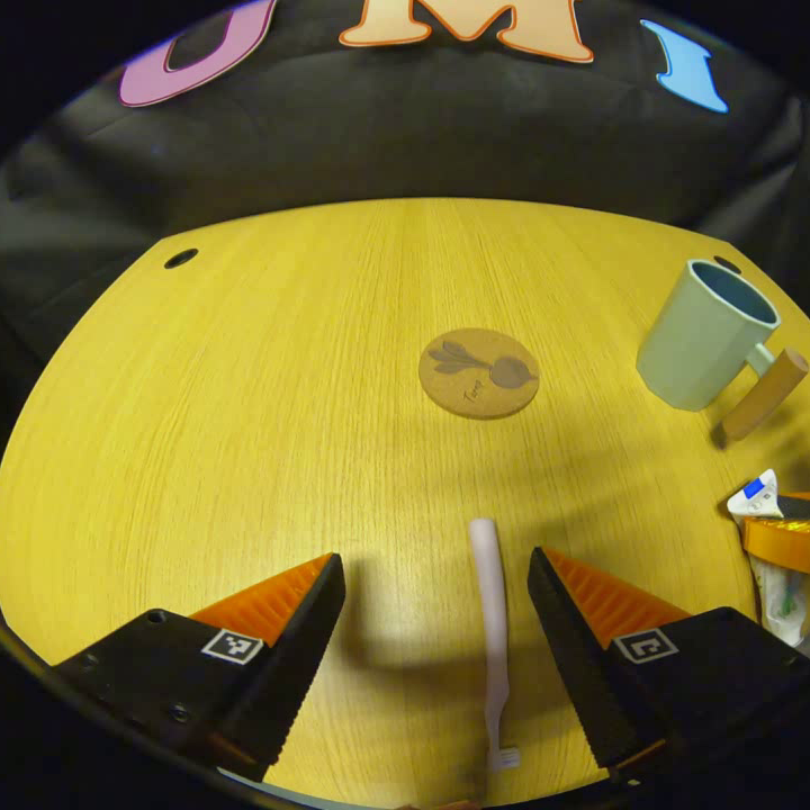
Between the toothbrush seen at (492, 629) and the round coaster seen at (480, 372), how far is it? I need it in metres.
around 0.171 m
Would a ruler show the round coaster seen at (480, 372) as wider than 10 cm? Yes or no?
no
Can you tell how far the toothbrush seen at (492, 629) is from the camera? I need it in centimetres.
around 13.7 cm
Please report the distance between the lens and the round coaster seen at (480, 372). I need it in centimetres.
around 23.1 cm
